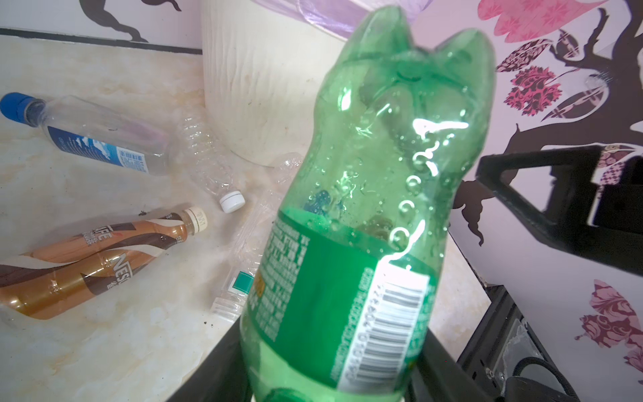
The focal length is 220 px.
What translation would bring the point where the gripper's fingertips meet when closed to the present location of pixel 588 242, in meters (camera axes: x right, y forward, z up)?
(0.173, 0.051, 0.020)

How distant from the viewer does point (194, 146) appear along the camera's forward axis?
358mm

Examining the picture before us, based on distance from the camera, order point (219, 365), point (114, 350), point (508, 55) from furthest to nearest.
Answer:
point (508, 55), point (114, 350), point (219, 365)

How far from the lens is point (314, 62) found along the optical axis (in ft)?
0.78

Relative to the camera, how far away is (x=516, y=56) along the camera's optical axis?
45.6 cm

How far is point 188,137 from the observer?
1.179 feet

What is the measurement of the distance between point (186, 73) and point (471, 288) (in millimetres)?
726

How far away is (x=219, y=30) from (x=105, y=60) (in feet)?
0.82

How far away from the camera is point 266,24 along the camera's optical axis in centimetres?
21.3

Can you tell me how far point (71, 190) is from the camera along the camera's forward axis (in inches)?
10.43

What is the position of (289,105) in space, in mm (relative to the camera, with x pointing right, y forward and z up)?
(-43, 286, 105)

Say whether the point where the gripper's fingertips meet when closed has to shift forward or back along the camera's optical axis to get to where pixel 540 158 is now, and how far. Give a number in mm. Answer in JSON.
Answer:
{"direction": "forward", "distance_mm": 49}

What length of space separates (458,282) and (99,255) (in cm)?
60.5

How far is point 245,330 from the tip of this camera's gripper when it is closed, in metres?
0.04

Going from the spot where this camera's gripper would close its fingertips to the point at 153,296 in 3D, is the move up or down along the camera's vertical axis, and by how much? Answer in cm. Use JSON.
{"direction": "down", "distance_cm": 6.2}

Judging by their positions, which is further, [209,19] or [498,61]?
[498,61]

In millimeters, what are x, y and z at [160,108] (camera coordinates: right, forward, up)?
(-262, 359, 127)

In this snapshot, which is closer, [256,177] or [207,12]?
[207,12]

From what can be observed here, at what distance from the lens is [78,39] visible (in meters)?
0.35

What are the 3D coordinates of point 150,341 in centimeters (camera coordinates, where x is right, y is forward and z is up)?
(-18.7, 24.1, -14.9)

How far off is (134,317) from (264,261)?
0.901 feet

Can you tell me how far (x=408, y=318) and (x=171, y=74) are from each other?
19.59 inches

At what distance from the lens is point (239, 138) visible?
0.35 meters

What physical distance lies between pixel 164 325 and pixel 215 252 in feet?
0.29

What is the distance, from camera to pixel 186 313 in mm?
265

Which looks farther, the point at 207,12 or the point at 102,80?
the point at 102,80

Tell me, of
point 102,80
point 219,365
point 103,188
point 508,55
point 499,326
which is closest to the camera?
point 219,365
